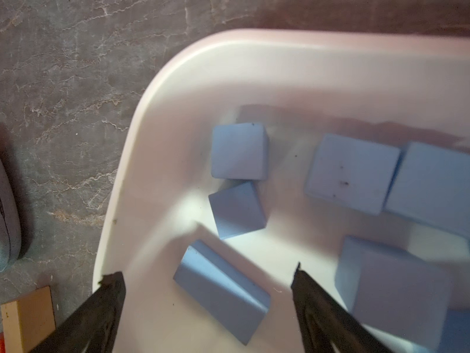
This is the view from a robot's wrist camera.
**Question:** Is the blue cube seen at x=240, y=141 located on the left relative to the gripper in this image? Answer yes or no.
**Answer:** No.

**Question:** Is the white tray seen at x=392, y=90 to the gripper's left or to its right?
**Answer:** right

**Question:** In the wrist camera, up or down from the end effector centerline, how far is the white tray (cm)? Digits only. Use signs: + is down.
**Answer:** -8.0

**Question:** How much space is there between your fingertips and the blue brick seen at x=238, y=212 (cm)? Digits only.
**Answer:** 4.5

